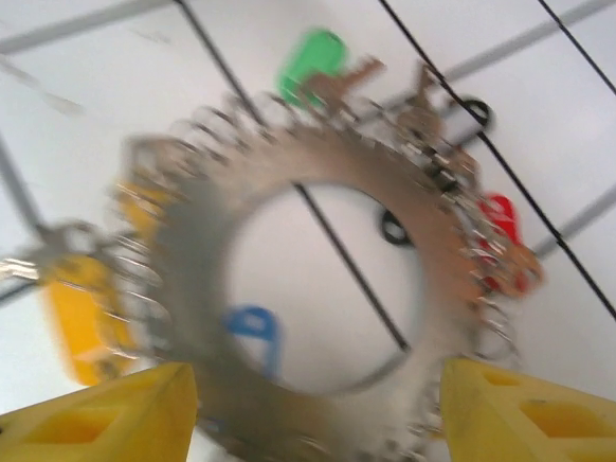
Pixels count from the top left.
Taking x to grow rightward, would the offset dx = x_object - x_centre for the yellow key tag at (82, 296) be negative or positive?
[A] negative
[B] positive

[A]

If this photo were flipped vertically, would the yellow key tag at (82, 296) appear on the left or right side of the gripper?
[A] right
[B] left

[B]

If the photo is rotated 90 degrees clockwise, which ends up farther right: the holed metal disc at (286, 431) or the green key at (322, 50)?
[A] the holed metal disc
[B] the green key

[B]

